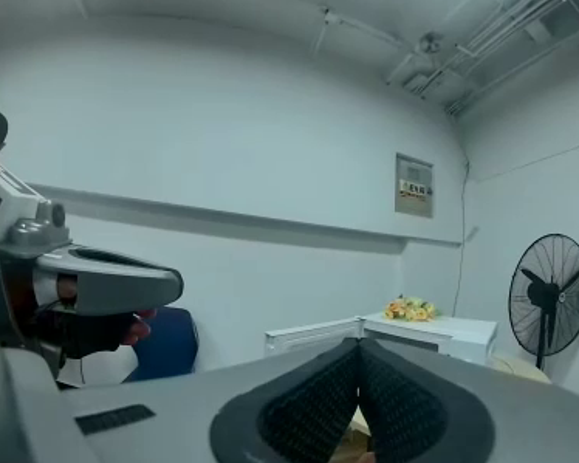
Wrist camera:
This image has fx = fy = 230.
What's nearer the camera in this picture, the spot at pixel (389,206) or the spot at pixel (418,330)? The spot at pixel (418,330).
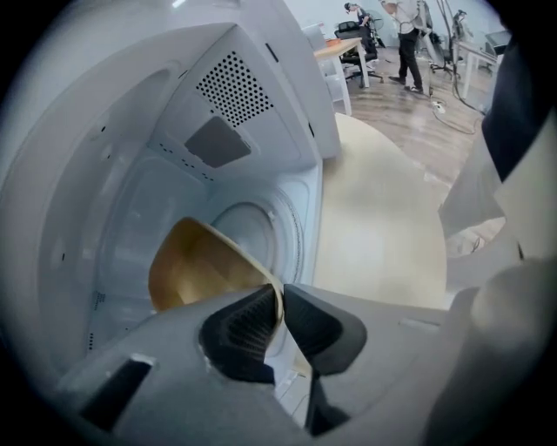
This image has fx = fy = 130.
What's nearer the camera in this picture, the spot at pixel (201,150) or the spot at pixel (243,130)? The spot at pixel (243,130).
